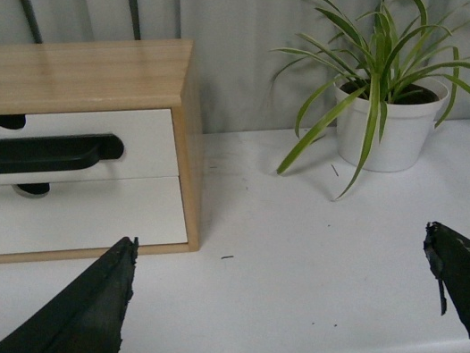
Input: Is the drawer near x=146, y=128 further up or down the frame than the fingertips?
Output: Up.
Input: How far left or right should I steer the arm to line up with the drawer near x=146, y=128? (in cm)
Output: 10.2 centimetres to the left.
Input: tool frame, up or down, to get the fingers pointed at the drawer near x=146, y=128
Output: Down.
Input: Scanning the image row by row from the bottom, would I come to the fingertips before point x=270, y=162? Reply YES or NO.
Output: YES.
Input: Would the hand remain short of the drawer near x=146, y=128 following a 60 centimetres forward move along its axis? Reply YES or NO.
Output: NO.
